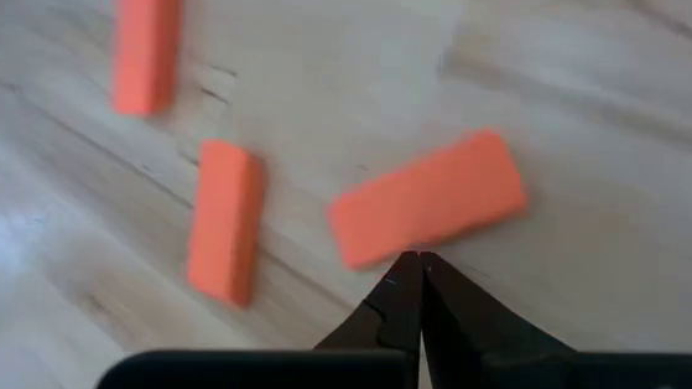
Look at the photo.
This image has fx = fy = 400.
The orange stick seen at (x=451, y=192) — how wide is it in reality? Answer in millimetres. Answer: 23 millimetres
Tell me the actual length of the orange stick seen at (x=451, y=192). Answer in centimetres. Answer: Looks like 5.6 centimetres.
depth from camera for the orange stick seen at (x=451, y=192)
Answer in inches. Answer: That's 4.2 inches.
